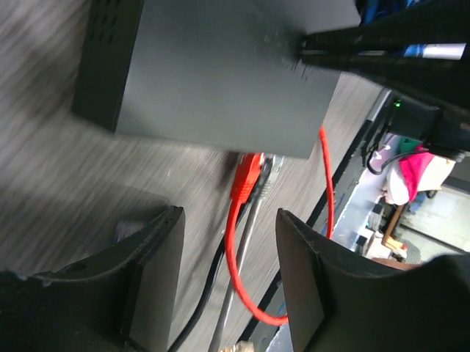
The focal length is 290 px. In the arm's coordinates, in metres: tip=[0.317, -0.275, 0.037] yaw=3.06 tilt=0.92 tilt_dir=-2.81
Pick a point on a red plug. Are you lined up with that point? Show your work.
Red plug: at (246, 176)
Going straight down, the gripper lands at: (196, 196)
Gap right in the picture ≈ 0.025 m
Gap up in the picture ≈ 0.007 m
Picture right, in the arm's axes = (cos(yaw), sin(yaw)) = (cos(3.06), sin(3.06)) = (-0.997, 0.082)
Picture up, in the arm's axes = (-sin(yaw), cos(yaw)) = (-0.082, -0.997)
Move = gap right × picture right + gap up × picture up = 0.025 × (-0.997, 0.082) + 0.007 × (-0.082, -0.997) = (-0.025, -0.005) m
Target = tip + move = (0.317, -0.275) + (-0.025, -0.005) = (0.292, -0.280) m
Length of the move = √((-0.025)² + (-0.005)²) = 0.025 m
Lined up (within 0.02 m)? 0.025 ≥ 0.02, so no
